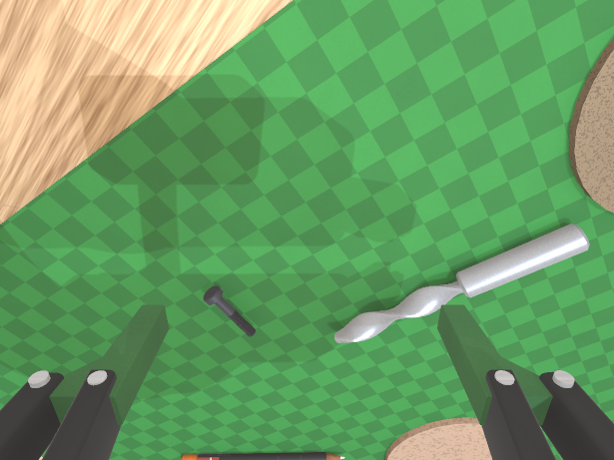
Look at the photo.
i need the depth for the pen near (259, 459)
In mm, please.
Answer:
274 mm
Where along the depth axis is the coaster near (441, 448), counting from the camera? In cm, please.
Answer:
27.0 cm
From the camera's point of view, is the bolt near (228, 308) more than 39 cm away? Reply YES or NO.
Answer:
NO
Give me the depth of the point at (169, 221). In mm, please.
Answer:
172 mm
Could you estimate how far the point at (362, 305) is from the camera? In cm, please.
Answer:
20.0 cm
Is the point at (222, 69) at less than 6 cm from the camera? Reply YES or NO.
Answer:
NO
